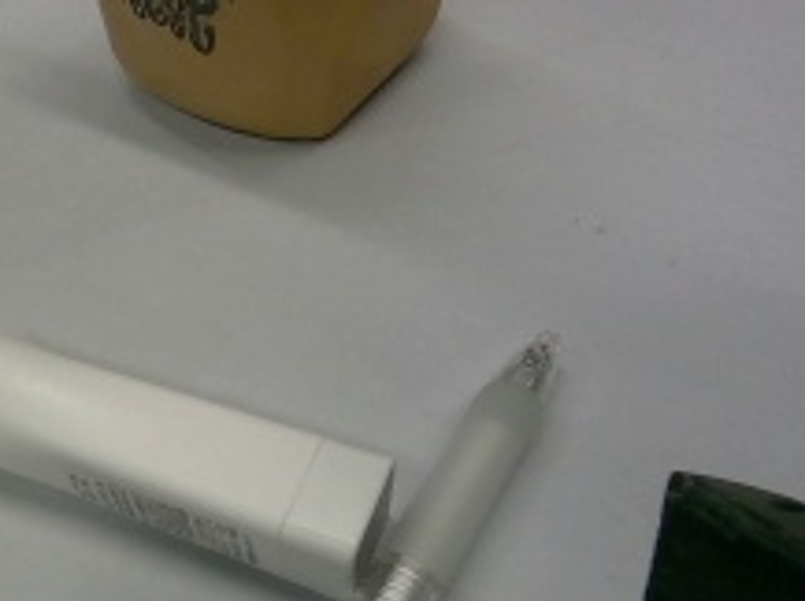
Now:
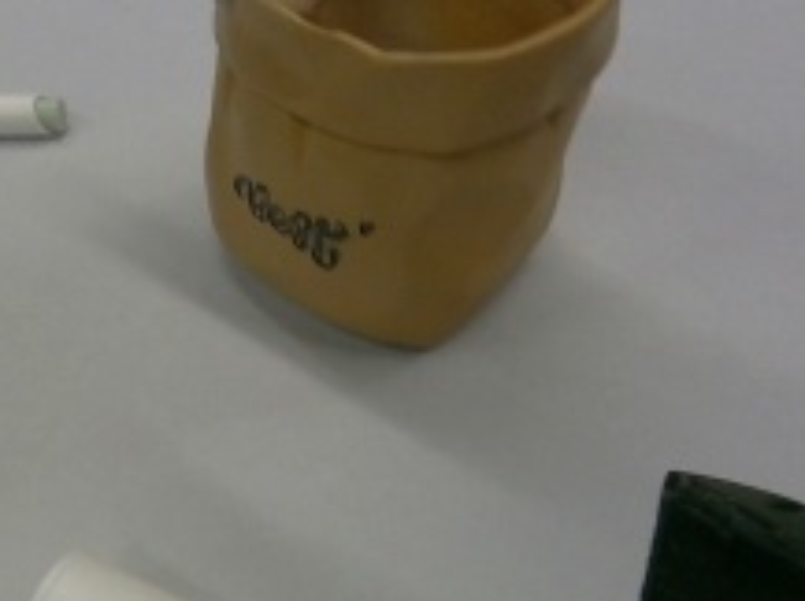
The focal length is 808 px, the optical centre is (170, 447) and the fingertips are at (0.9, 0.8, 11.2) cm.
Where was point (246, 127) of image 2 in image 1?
out of view
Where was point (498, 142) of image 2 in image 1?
out of view
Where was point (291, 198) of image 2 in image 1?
out of view
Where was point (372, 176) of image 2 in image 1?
out of view
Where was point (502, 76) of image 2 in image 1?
out of view
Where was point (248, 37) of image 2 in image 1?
out of view
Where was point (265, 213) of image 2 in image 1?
[143, 6]
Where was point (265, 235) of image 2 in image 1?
[149, 34]
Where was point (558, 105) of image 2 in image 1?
out of view
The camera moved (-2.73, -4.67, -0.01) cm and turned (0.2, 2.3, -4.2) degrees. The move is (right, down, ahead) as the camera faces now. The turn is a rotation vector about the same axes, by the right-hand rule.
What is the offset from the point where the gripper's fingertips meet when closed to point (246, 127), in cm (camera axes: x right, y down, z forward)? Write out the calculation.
Same point in image 1: out of view, so can't triangulate
Depth ≈ 17.1 cm
Right of the camera = (x - centre x) * depth / focal length = (246 - 170) * 17.1 / 808 = 1.6 cm
Down from the camera = (y - centre y) * depth / focal length = (127 - 447) * 17.1 / 808 = -6.8 cm
Offset = (right, down, depth) - fingertips = (1.6, -6.8, 17.1) - (0.9, 0.8, 11.2) = (0.7, -7.6, 5.9) cm
Would closing now pinch that exact spot? no
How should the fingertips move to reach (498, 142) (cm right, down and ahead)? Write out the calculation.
Same point in image 1: out of view, so can't triangulate
Depth ≈ 14.8 cm
Right of the camera = (x - centre x) * depth / focal length = (498 - 170) * 14.8 / 808 = 6.0 cm
Down from the camera = (y - centre y) * depth / focal length = (142 - 447) * 14.8 / 808 = -5.6 cm
Offset = (right, down, depth) - fingertips = (6.0, -5.6, 14.8) - (0.9, 0.8, 11.2) = (5.1, -6.4, 3.6) cm
Would closing now pinch that exact spot? no
